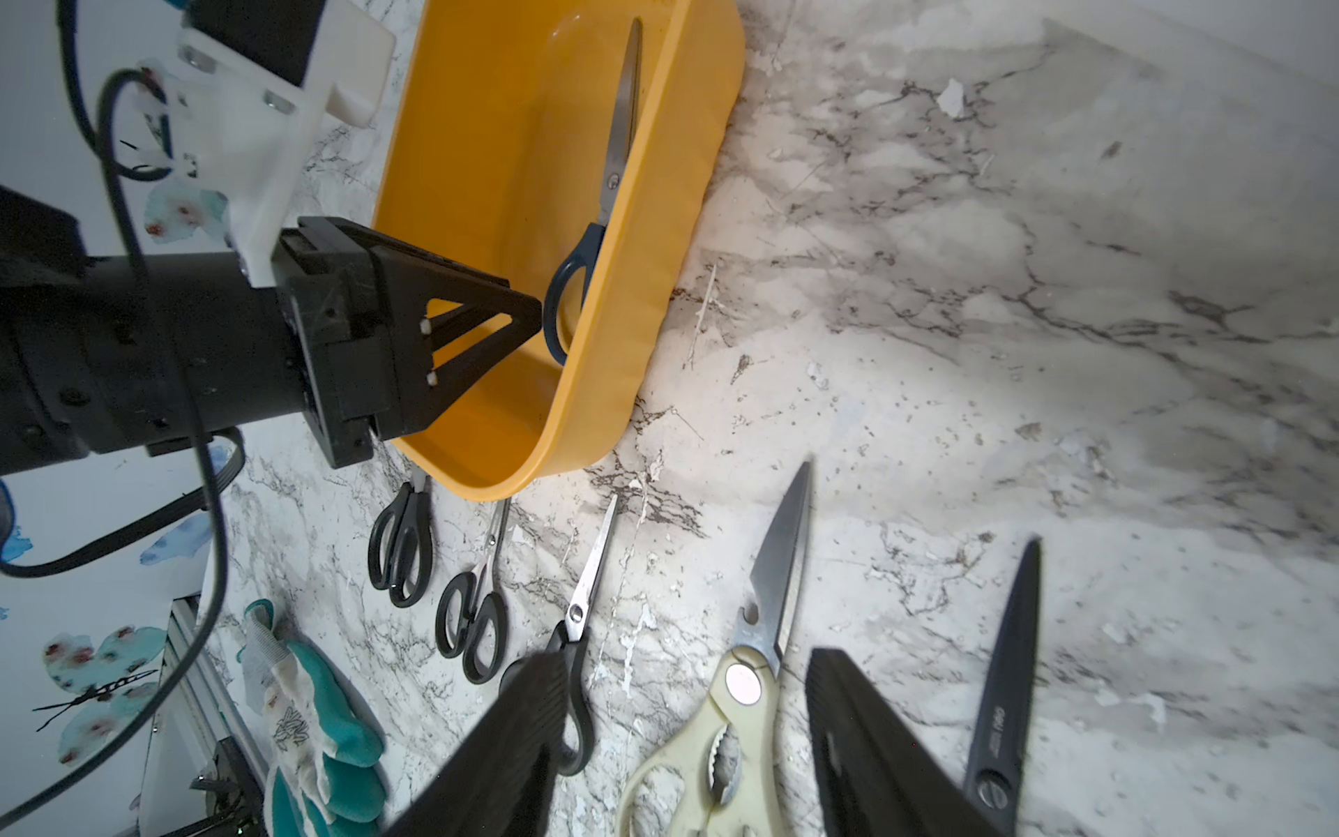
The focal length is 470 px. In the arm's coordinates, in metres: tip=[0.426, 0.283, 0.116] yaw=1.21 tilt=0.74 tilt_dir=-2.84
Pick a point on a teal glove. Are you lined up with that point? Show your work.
Teal glove: at (323, 786)
Going straight down, the gripper lands at: (806, 576)
Offset right in the picture ~ -0.332 m
Offset up in the picture ~ -0.166 m
Picture right, in the arm's axes = (cos(yaw), sin(yaw)) = (cos(1.21), sin(1.21)) = (0.353, 0.936)
Picture up, in the arm's axes = (-sin(yaw), cos(yaw)) = (-0.936, 0.353)
Move = offset right * picture right + offset up * picture up = -0.332 * (0.353, 0.936) + (-0.166) * (-0.936, 0.353) = (0.038, -0.369) m
New position = tip + move = (0.426, 0.283) + (0.038, -0.369) = (0.464, -0.086) m
Distance to move = sqrt(0.038**2 + (-0.369)**2) = 0.371 m
Lined up (within 0.02 m)? 0.371 >= 0.02, so no
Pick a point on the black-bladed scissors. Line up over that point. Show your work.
Black-bladed scissors: at (402, 530)
Going straight down, the gripper lands at: (806, 576)
Offset right in the picture ~ -0.270 m
Offset up in the picture ~ 0.000 m
Picture right, in the arm's axes = (cos(yaw), sin(yaw)) = (cos(1.21), sin(1.21)) = (0.353, 0.936)
Picture up, in the arm's axes = (-sin(yaw), cos(yaw)) = (-0.936, 0.353)
Move = offset right * picture right + offset up * picture up = -0.270 * (0.353, 0.936) + 0.000 * (-0.936, 0.353) = (-0.095, -0.253) m
New position = tip + move = (0.426, 0.283) + (-0.095, -0.253) = (0.331, 0.030) m
Distance to move = sqrt((-0.095)**2 + (-0.253)**2) = 0.270 m
Lined up already (within 0.02 m)? 0.270 >= 0.02, so no
